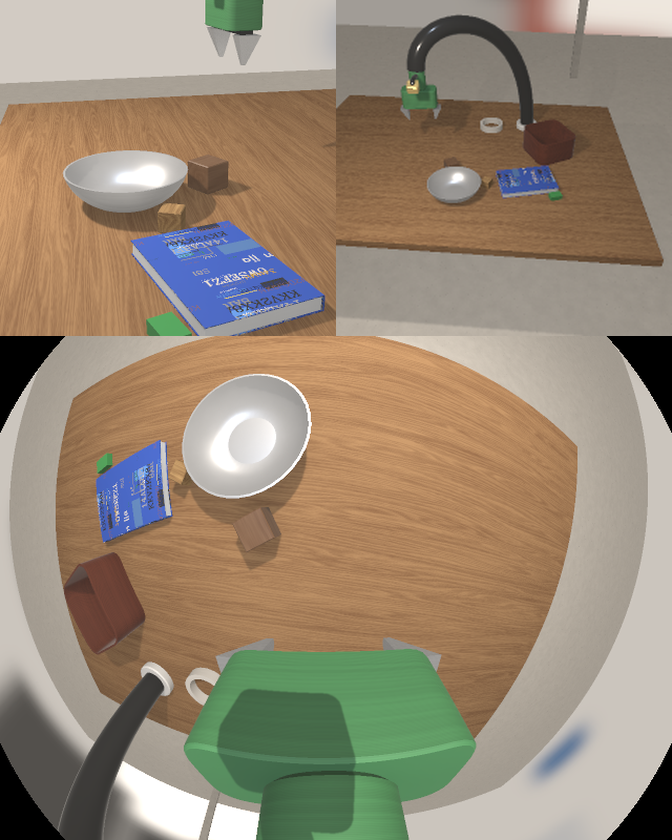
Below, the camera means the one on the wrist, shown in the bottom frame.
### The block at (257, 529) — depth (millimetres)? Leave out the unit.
267

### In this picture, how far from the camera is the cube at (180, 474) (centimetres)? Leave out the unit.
24.6

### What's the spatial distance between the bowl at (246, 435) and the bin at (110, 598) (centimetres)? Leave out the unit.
35.8

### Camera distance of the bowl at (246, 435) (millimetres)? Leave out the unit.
258

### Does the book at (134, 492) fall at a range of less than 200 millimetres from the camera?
No.

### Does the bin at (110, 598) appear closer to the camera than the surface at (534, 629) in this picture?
Yes.

